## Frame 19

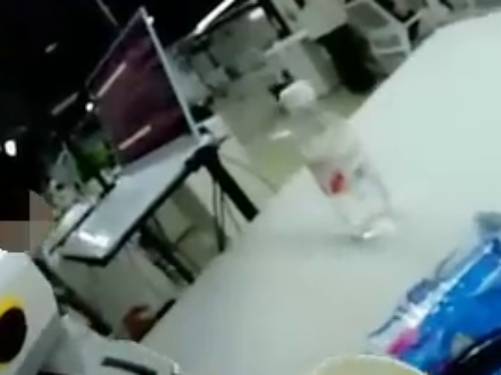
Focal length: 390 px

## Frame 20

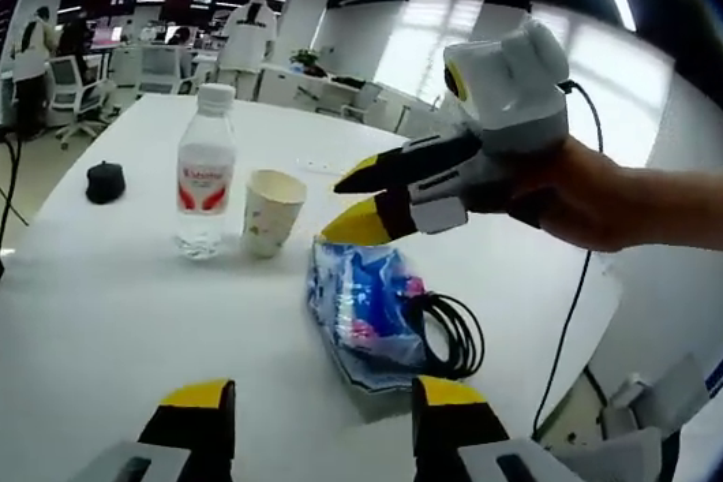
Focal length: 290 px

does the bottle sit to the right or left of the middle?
left
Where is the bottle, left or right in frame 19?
right
